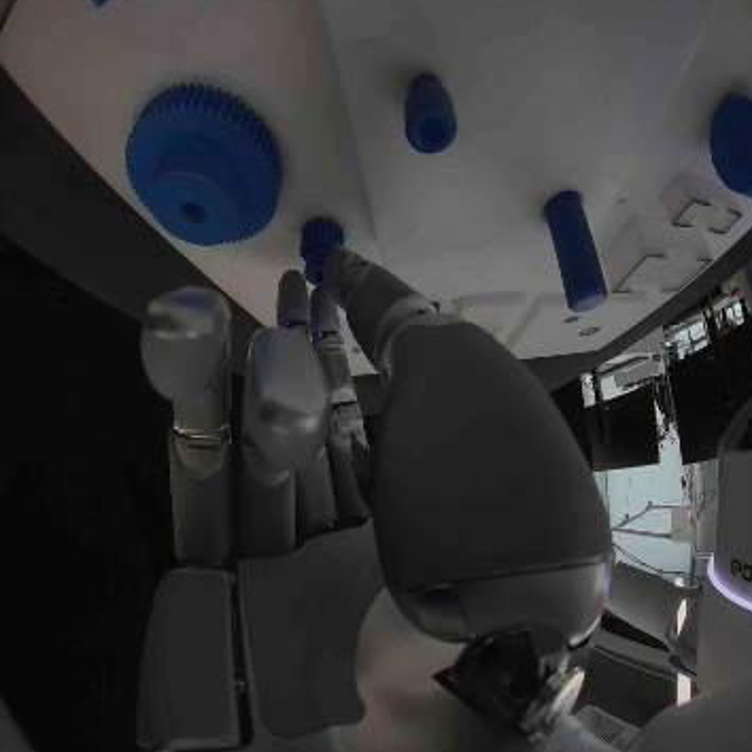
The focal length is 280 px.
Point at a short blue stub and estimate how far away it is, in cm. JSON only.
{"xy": [432, 111], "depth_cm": 5.7}
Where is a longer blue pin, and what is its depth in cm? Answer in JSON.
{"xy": [574, 249], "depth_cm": 8.9}
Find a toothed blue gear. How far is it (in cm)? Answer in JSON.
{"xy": [204, 160], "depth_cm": 7.1}
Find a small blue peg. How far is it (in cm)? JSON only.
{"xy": [321, 241], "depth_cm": 12.5}
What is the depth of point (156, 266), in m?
0.14
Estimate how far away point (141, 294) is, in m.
0.17
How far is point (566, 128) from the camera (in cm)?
6.9
